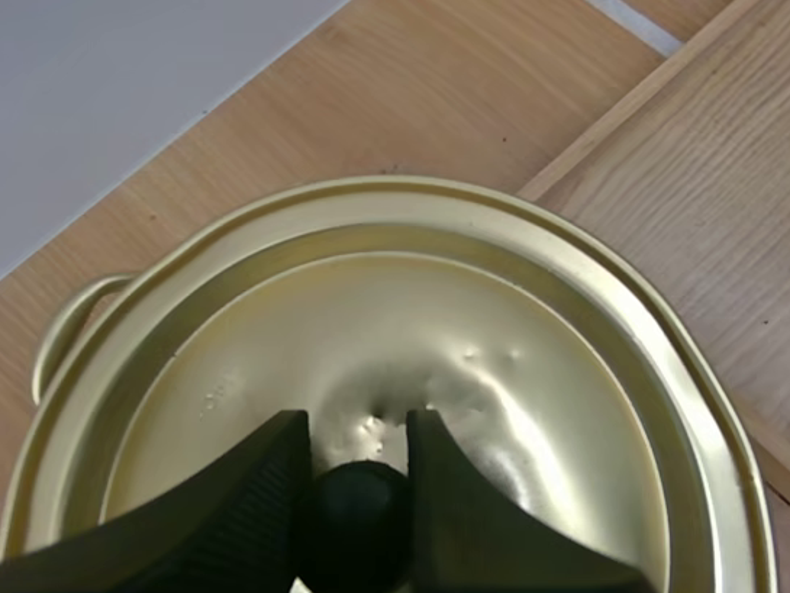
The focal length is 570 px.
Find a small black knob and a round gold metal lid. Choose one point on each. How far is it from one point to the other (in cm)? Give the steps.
Small black knob: pixel (352, 524), depth ≈ 11.2 cm
Round gold metal lid: pixel (361, 302), depth ≈ 14.6 cm
Offset across the image ≈ 4.4 cm
Depth offset = 14.6 - 11.2 = 3.4 cm
Total distance = √(offset across the image² + depth offset²) = √(4.4² + 3.4²) = 5.6 cm
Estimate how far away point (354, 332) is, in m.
0.146
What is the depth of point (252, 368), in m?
0.145
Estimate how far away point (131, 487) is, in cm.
14.0
